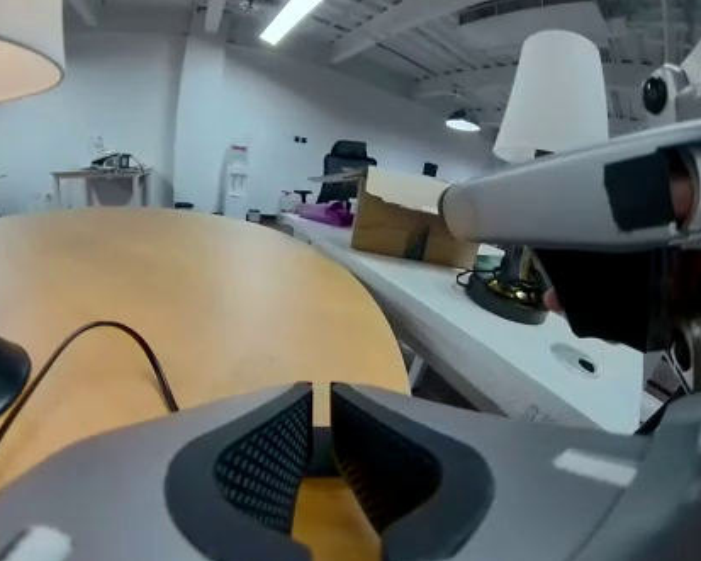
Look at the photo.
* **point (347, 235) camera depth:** 61.7 cm
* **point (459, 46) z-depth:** 262.1 cm
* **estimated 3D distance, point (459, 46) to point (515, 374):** 429.2 cm
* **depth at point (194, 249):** 40.3 cm
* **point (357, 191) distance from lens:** 230.5 cm
